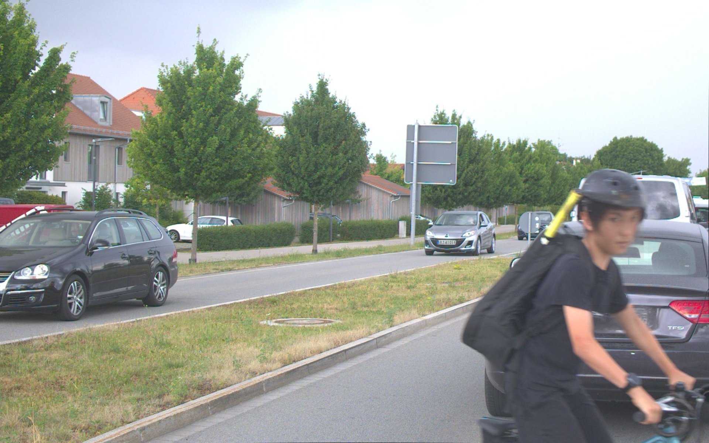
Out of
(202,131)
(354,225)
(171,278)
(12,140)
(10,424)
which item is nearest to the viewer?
(10,424)

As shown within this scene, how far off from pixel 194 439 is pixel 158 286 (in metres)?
10.3

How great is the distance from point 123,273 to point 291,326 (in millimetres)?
3510

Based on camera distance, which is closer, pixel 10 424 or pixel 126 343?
pixel 10 424

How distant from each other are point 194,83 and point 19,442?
31.7 meters

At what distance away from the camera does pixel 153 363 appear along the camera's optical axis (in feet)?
36.8

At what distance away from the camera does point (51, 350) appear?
12.1 meters

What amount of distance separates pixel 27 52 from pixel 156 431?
66.0 ft

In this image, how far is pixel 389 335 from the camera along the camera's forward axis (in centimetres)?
1372

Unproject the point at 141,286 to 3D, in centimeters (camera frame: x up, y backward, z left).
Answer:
(-96, -1771, 295)

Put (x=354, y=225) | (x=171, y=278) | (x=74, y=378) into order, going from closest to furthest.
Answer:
(x=74, y=378) → (x=171, y=278) → (x=354, y=225)

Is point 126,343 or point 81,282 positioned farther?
point 81,282

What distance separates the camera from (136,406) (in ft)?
29.3

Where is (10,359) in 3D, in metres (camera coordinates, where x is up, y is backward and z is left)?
(-1.27, -11.35, 3.07)

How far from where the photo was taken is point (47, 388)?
9865 millimetres

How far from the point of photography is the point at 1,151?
2668cm

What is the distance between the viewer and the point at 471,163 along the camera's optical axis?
71.6 m

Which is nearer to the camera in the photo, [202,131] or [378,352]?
[378,352]

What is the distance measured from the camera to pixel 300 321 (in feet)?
52.8

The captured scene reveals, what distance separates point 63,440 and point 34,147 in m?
19.8

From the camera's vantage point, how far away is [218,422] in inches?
353

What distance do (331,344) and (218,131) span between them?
26.2 meters

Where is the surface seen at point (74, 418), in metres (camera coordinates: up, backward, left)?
(-1.33, -8.42, 1.85)
